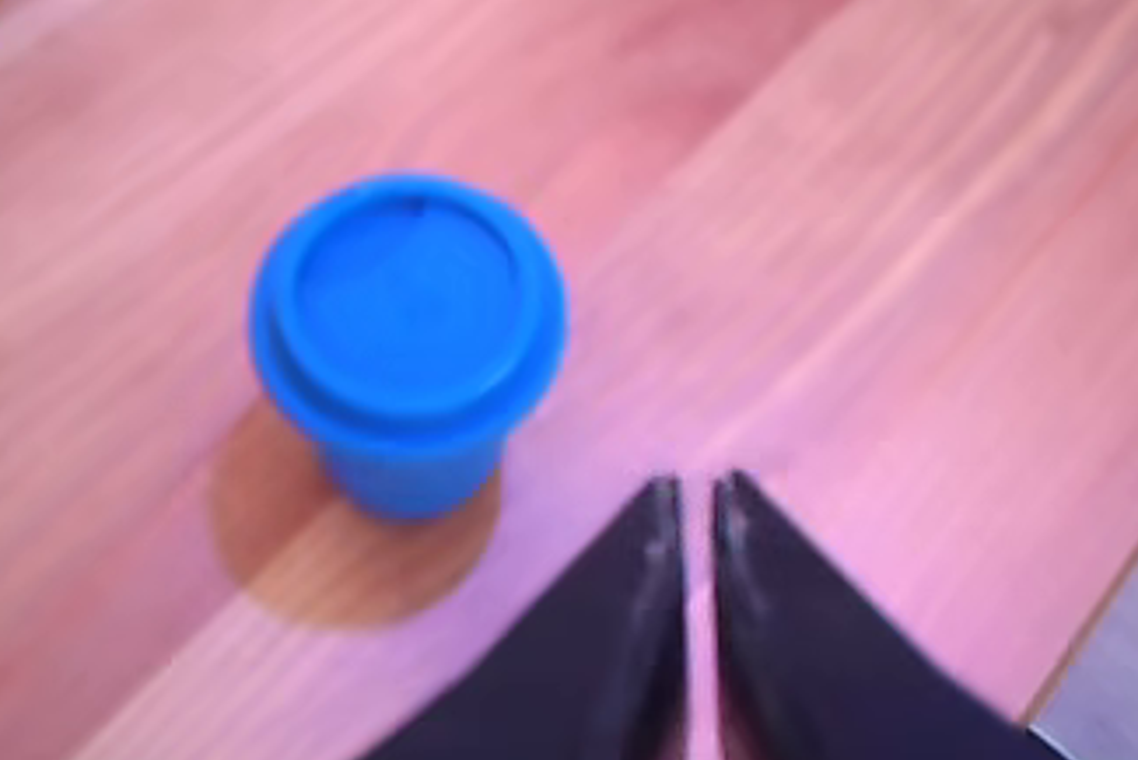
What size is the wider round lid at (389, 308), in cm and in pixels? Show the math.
True span ≈ 3.5 cm
Edges: (257, 308), (561, 308)
Span in pixels = 561 - 257 = 304 px
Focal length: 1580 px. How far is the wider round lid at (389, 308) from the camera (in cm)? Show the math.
Depth = focal length · true span / span in pixels = 1580 · 3.5 / 304 = 18.2 cm
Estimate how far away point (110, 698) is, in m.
0.192
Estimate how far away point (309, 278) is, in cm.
18.2
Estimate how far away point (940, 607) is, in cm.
21.1
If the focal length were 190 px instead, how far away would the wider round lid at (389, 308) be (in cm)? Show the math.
Depth = focal length · true span / span in pixels = 190 · 3.5 / 304 = 2.2 cm
